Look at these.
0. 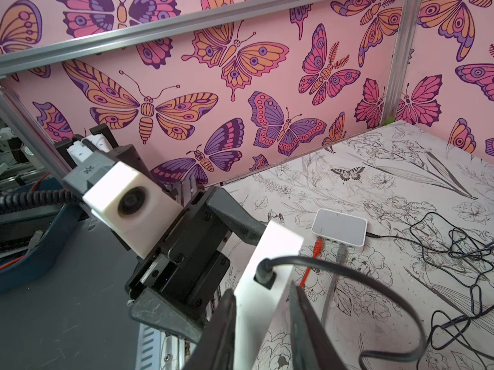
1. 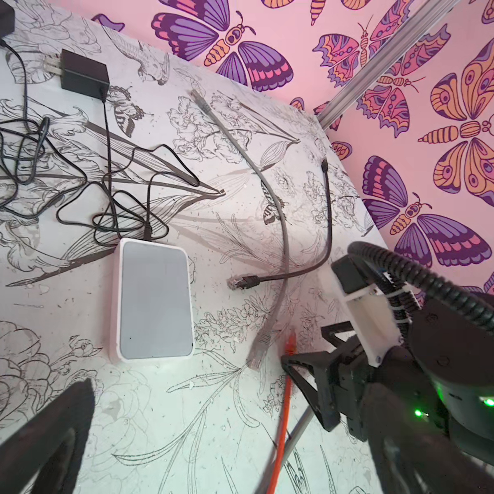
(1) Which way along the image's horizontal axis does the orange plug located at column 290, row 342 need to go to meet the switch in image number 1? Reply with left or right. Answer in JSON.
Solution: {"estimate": "left"}
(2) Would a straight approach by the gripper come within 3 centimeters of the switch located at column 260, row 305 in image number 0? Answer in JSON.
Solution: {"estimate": true}
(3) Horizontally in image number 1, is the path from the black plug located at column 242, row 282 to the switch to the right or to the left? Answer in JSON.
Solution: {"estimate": "left"}
